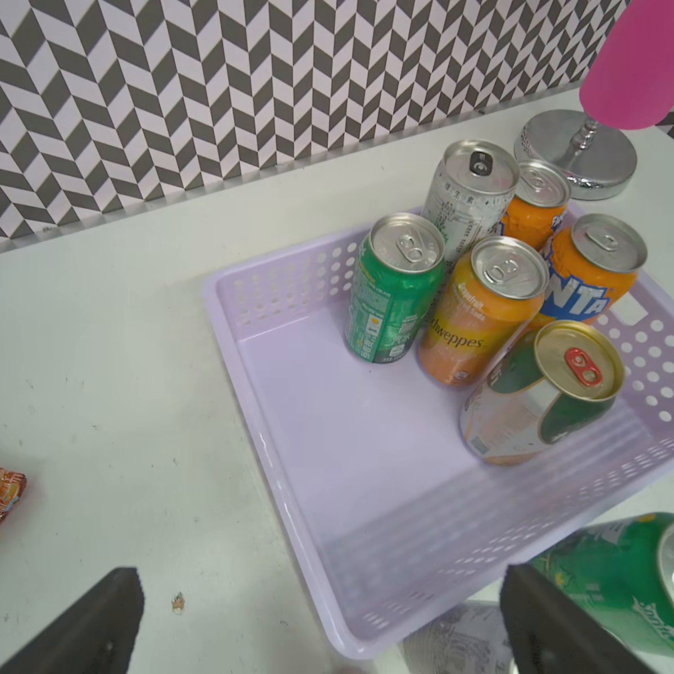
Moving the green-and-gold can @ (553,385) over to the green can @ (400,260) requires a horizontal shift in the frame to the left.
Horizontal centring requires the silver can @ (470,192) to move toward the left.
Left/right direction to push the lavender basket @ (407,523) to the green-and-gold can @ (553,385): right.
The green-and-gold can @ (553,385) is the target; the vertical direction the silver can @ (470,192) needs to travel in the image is down.
